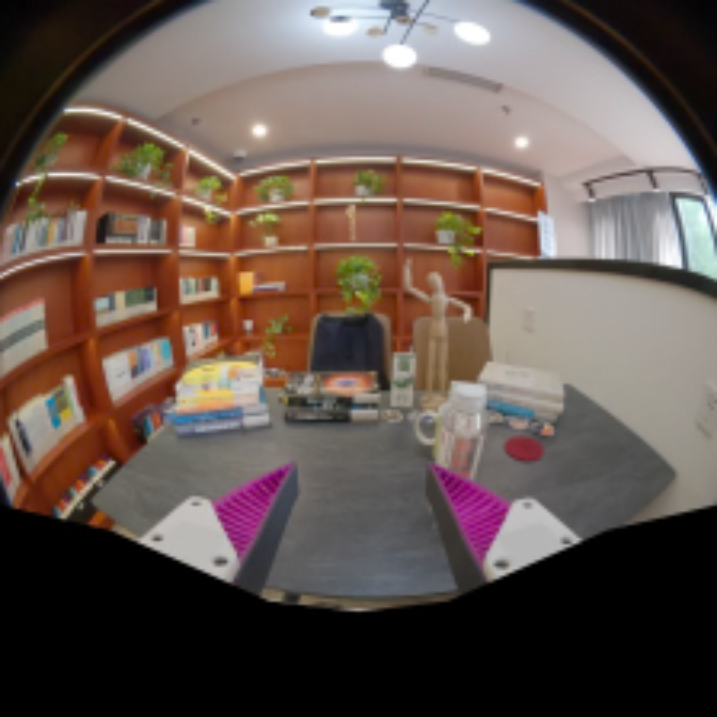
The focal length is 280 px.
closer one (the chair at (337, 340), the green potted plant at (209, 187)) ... chair
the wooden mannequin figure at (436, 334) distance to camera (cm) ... 62.6
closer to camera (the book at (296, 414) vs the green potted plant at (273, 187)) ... book
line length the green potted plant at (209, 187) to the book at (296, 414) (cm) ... 239.1
